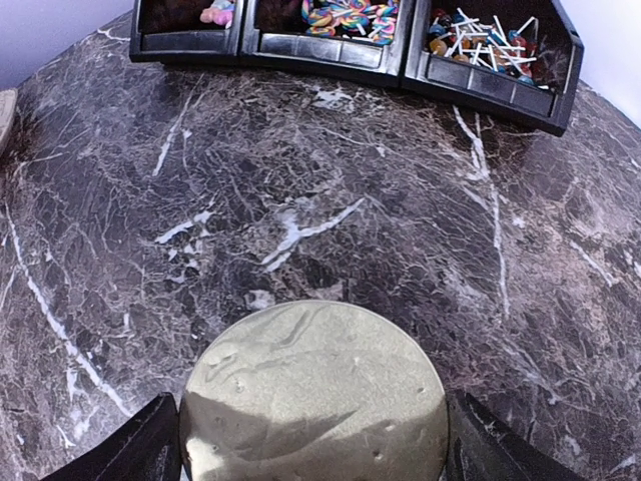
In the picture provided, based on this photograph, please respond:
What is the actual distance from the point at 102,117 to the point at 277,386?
0.964ft

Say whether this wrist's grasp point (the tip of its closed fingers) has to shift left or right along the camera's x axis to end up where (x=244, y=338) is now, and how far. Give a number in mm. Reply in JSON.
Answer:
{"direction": "left", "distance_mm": 21}

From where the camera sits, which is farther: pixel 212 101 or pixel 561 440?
pixel 212 101

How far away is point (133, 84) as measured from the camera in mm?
281

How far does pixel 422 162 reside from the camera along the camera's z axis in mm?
210

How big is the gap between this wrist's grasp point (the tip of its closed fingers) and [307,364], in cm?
1.6

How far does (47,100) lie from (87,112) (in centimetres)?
10.4

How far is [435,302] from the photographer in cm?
17.0

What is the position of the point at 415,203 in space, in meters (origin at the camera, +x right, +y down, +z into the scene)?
(0.062, -0.022, 0.197)

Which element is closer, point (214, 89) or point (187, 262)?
point (187, 262)

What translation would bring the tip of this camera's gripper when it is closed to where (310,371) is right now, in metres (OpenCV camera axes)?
(0.000, -0.014, 0.002)

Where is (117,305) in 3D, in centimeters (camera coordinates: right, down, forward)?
(-11.6, 3.8, 18.1)

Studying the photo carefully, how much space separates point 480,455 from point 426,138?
0.652 ft

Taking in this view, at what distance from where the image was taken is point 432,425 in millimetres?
86

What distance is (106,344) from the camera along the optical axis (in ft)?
0.559

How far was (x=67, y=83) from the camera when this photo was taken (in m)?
0.307

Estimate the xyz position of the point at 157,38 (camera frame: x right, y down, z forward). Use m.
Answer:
(-0.134, -0.177, 0.244)

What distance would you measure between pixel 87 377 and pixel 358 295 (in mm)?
164

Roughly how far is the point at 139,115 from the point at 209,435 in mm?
264

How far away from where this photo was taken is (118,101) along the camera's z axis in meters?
0.271

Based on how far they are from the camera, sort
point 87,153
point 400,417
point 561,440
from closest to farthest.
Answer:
point 400,417
point 561,440
point 87,153

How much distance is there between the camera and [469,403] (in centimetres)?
8.2

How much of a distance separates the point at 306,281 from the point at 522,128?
201 mm

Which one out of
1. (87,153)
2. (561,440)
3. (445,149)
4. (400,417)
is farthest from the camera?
(87,153)

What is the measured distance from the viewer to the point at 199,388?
0.306 feet

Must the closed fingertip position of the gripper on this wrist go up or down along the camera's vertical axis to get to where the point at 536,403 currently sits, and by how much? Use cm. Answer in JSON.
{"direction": "down", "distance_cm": 3.3}

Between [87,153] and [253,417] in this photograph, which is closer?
[253,417]
